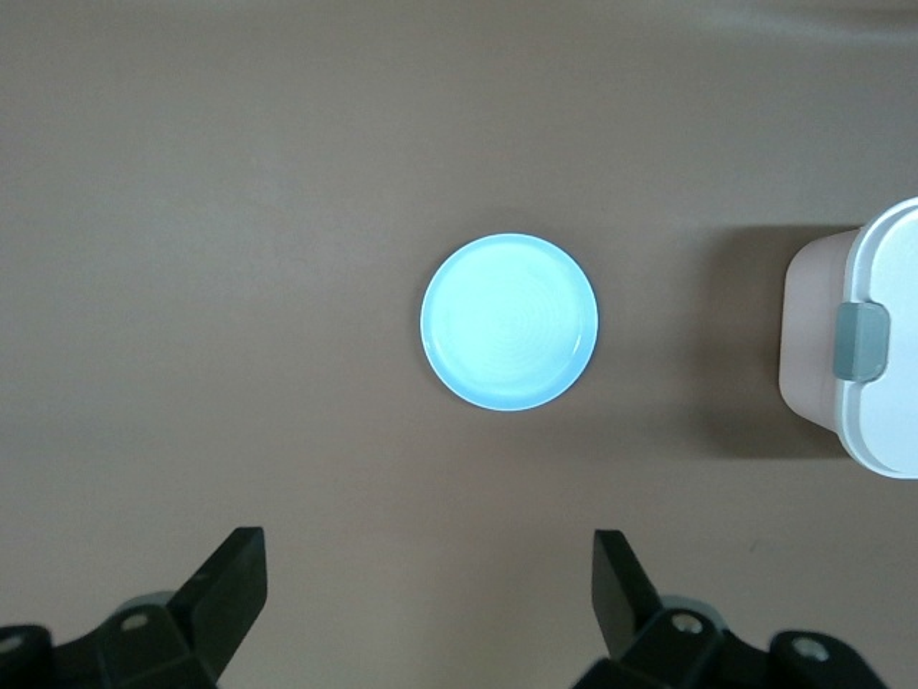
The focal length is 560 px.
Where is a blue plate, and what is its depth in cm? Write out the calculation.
Pixel: (509, 320)
Endpoints: (420, 322), (598, 322)
Size in pixels = 598 - 420 = 178 px
Physical size ≈ 18.8 cm
Distance from the camera = focal length * physical size / size in pixels = 560 * 18.8 / 178 = 59.1 cm
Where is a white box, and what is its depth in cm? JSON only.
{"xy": [875, 359], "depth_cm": 45.4}
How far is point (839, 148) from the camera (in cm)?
58.7
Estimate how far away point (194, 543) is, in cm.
61.9
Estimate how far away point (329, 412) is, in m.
0.606
